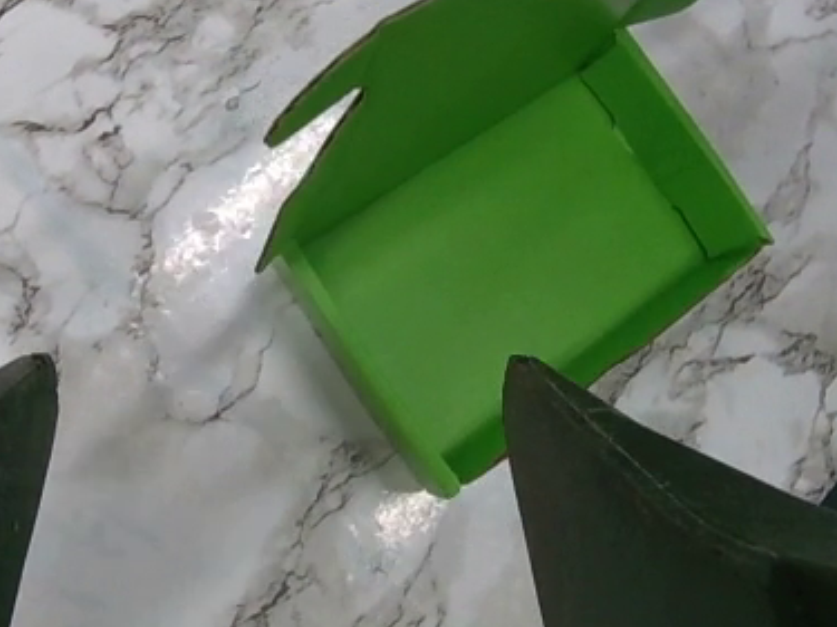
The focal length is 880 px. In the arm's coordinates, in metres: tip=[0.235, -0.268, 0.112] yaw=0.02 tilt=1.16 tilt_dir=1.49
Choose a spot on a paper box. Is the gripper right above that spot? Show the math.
Paper box: at (514, 195)
Spot straight below the gripper: (215, 427)
Gap right in the picture ~ 0.089 m
Gap up in the picture ~ 0.072 m
Picture right, in the arm's axes = (cos(yaw), sin(yaw)) = (cos(0.02), sin(0.02)) = (1.000, 0.020)
Picture up, in the arm's axes = (-sin(yaw), cos(yaw)) = (-0.020, 1.000)
Move = gap right * picture right + gap up * picture up = 0.089 * (1.000, 0.020) + 0.072 * (-0.020, 1.000) = (0.088, 0.074) m
Goal = tip + move = (0.235, -0.268) + (0.088, 0.074) = (0.323, -0.194) m
Distance to move = sqrt(0.088**2 + 0.074**2) = 0.115 m
Lined up (within 0.02 m)? 0.115 >= 0.02, so no
